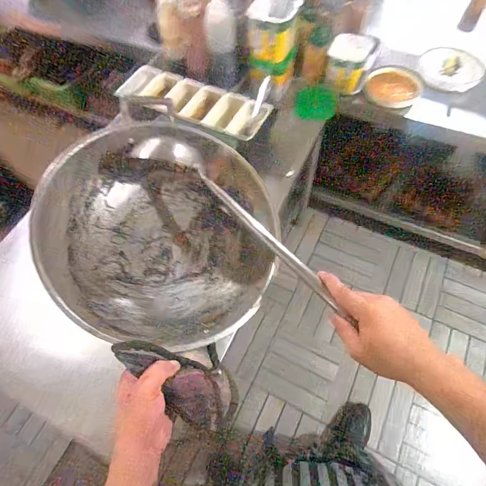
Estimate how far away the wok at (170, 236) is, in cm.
52.5
